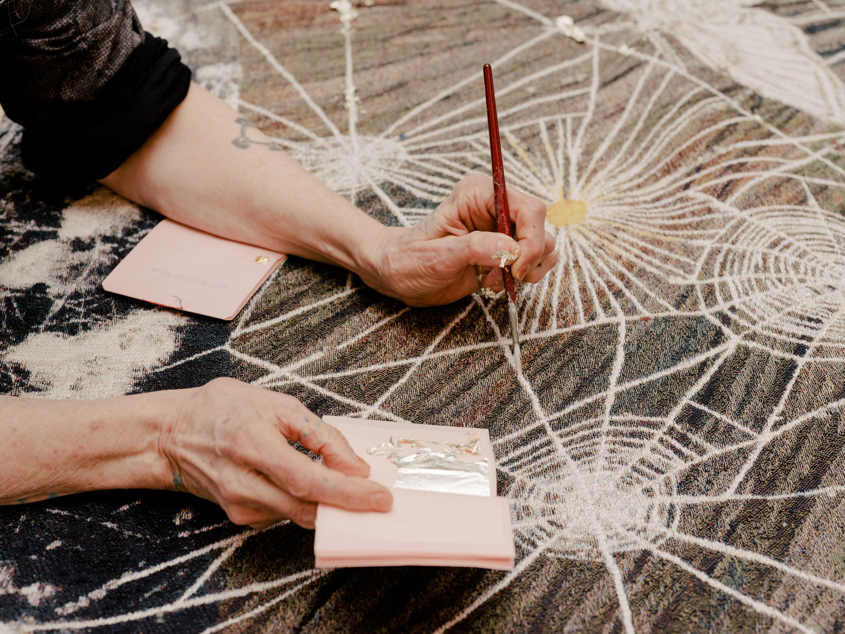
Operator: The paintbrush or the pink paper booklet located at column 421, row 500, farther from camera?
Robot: paintbrush
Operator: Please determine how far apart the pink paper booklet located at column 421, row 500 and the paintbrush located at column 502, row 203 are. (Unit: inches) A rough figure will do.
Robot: 7
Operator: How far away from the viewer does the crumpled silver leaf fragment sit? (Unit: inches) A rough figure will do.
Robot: 16
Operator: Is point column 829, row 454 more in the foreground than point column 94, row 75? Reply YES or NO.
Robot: YES.
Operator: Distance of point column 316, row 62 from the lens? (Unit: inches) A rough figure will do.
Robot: 28
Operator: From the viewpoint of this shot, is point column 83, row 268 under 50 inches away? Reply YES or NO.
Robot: YES.
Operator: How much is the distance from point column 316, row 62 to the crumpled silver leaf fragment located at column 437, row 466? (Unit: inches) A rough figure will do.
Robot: 17
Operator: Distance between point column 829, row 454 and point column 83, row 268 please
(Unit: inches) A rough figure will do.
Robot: 20
